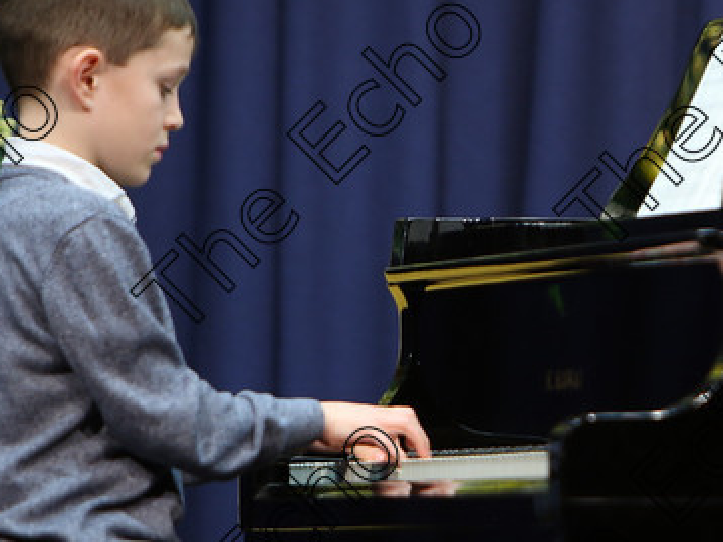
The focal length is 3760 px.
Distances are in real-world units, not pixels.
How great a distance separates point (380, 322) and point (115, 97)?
3380 mm

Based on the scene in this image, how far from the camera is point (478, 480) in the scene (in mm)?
3806

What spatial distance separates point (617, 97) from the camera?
25.3 ft

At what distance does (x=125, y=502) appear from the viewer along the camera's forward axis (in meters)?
4.04

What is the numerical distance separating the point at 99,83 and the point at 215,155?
3.34 meters

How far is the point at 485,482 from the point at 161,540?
0.48 m

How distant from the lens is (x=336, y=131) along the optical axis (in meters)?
7.59

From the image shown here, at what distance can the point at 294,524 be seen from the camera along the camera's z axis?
13.9ft

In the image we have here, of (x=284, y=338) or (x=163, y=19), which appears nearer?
(x=163, y=19)

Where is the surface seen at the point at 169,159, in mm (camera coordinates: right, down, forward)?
(-387, -225, 7612)

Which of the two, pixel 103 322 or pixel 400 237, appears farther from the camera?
pixel 400 237

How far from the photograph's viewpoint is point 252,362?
24.7 feet

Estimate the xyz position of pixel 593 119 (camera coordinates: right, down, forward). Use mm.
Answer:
(477, -312, 7725)

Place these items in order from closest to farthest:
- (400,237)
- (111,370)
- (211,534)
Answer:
(111,370)
(400,237)
(211,534)

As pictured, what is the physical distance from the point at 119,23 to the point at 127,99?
0.09 metres

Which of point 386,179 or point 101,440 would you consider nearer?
point 101,440

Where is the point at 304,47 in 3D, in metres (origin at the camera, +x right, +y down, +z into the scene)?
(-0.12, -0.46, 7.66)

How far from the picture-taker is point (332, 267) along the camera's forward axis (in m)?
7.58

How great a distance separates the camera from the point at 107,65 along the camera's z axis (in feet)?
14.0

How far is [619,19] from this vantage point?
25.4ft

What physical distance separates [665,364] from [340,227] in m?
3.83

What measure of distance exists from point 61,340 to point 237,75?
12.1 ft

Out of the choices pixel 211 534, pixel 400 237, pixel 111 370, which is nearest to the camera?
pixel 111 370
